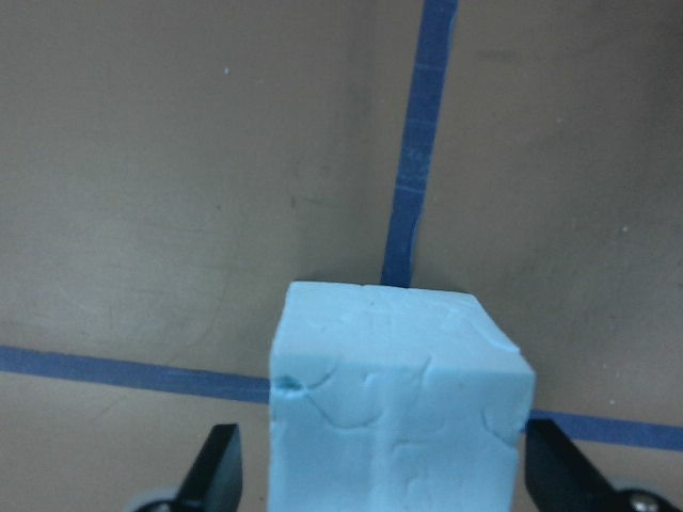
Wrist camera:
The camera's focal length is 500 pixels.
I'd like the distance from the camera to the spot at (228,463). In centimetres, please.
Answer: ~13.2 cm
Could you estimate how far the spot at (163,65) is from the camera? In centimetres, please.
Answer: ~14.9 cm
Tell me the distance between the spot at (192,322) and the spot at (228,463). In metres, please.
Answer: ~0.052 m
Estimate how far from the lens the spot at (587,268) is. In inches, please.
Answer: ~6.4 in
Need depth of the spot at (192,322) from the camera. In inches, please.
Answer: ~6.6 in
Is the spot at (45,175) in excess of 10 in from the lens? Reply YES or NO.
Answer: NO
